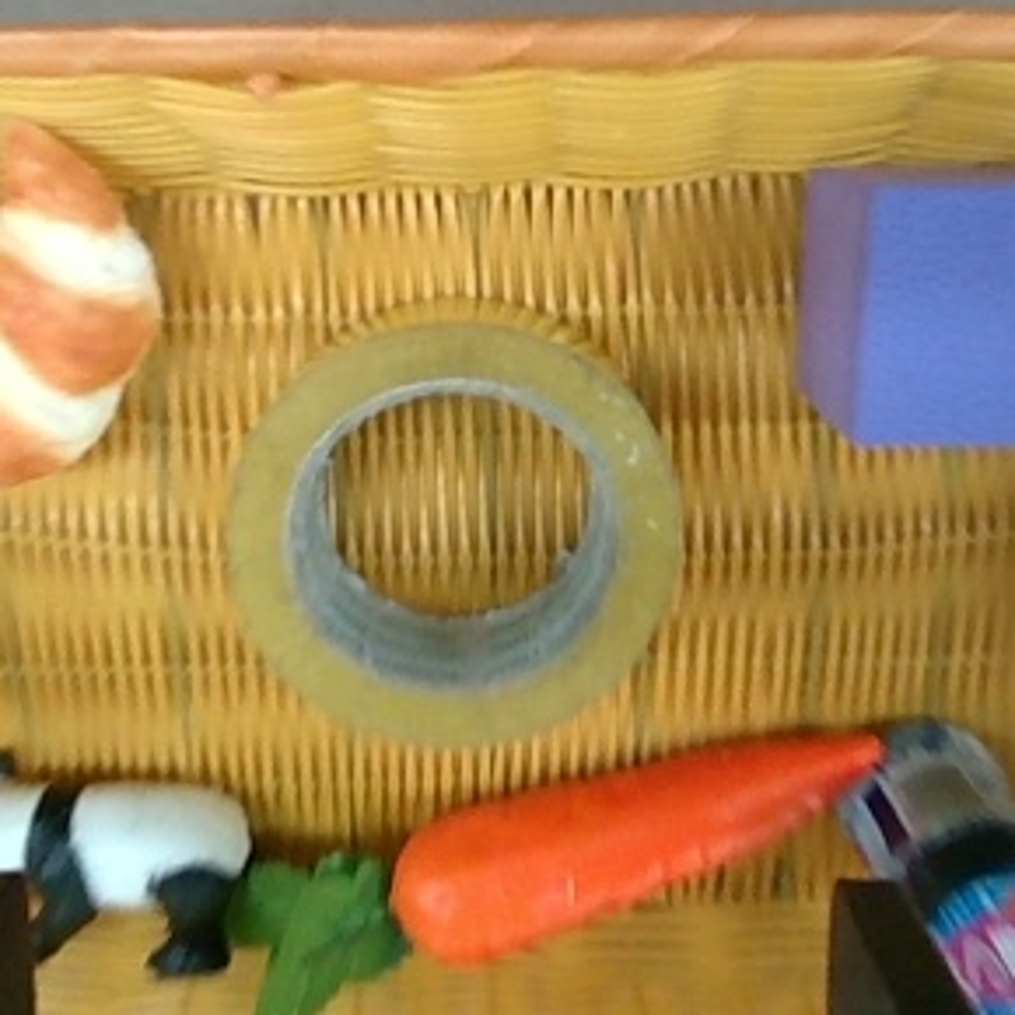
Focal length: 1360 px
Input: If y counts upward from the bottom of the image, does max(y of the tape, y of the block located at x=960, y=292) equal the y of the tape?
Output: no
Input: If this image were rotated a full 360 degrees, on which side of the tape would the block located at x=960, y=292 be, left or right?
Output: right
Input: After trading the spots of the block located at x=960, y=292 and the tape, which way would the tape have moved in the picture, right or left?
Output: right
Input: A graduated filter darkens the photo progressively toward its top edge. Which of the tape or the block located at x=960, y=292 gets darkened more?
Output: the block
